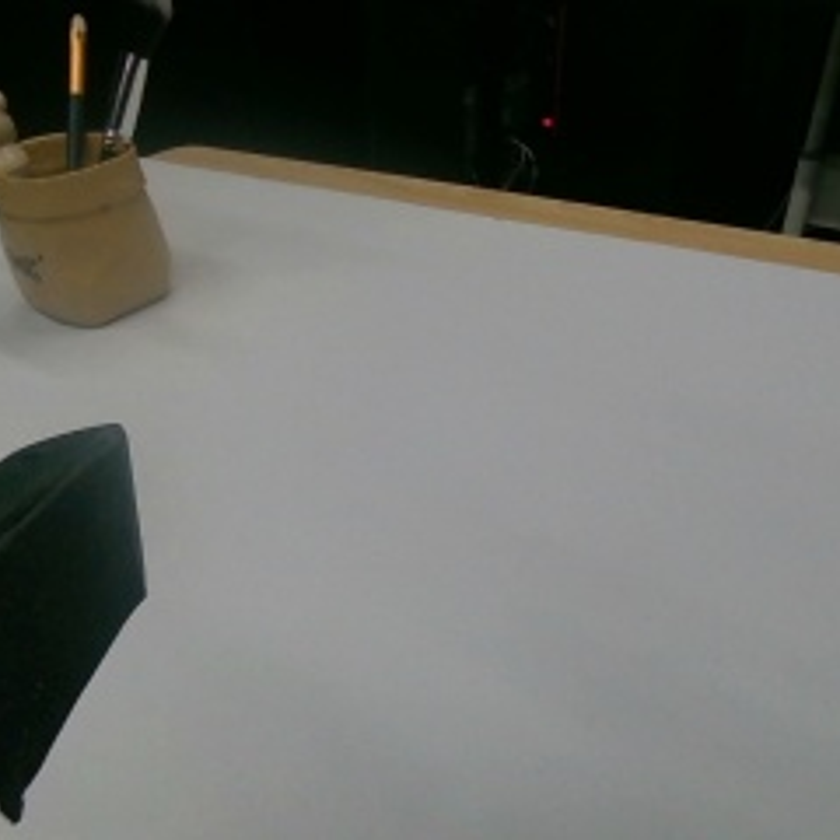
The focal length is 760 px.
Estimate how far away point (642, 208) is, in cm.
170.9
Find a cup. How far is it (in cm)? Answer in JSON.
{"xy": [82, 236], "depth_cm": 35.2}
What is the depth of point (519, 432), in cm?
28.8
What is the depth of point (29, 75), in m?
1.001
